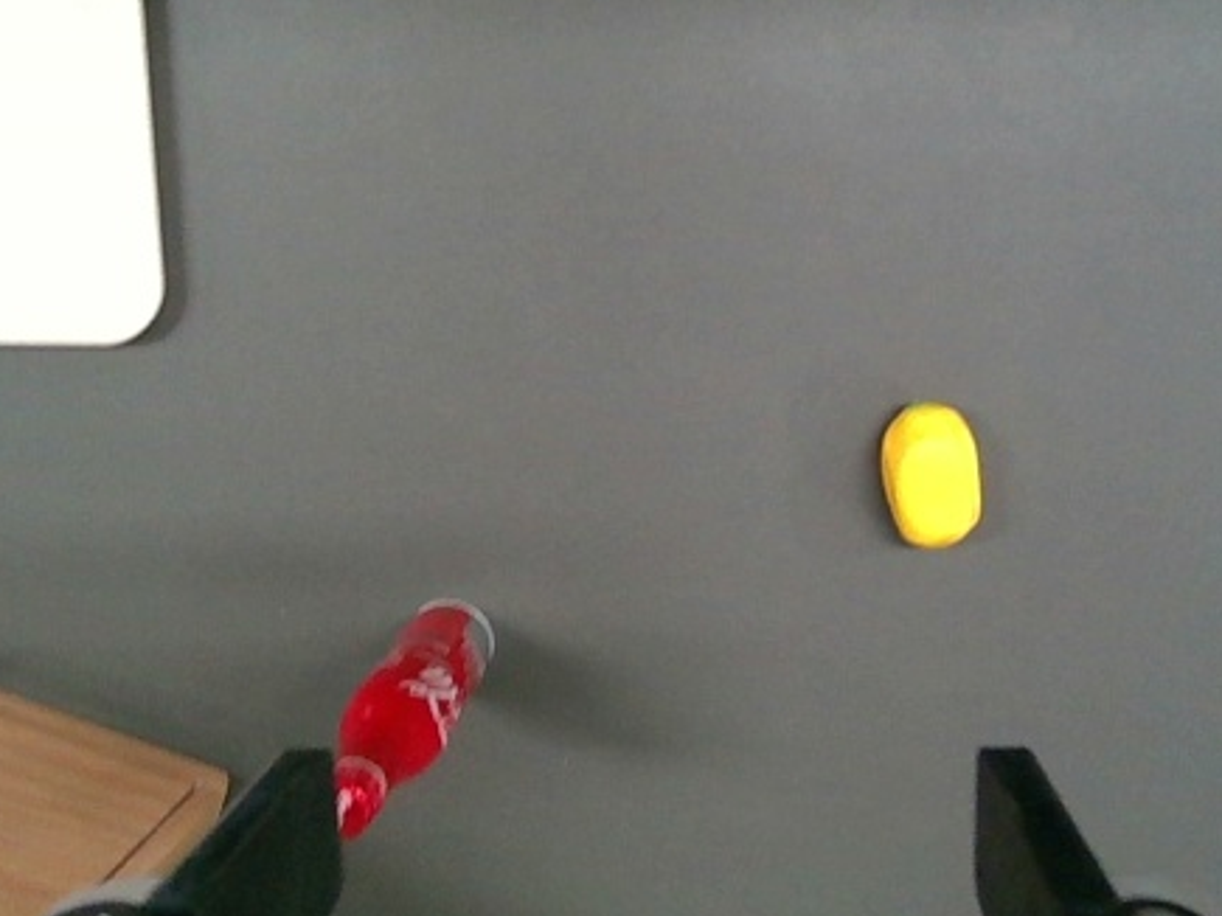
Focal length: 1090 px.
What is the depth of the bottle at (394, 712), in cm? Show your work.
Physical size ≈ 5.1 cm
Edge pixels: (360, 686), (441, 747)
Size in the image = √((441 − 360)² + (747 − 686)²) = 101 px
Depth = focal length × physical size / size in the image = 1090 × 5.1 / 101 = 55.0 cm
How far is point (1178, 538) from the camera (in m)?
0.628
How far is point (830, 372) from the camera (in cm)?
61.0
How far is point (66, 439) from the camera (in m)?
0.616
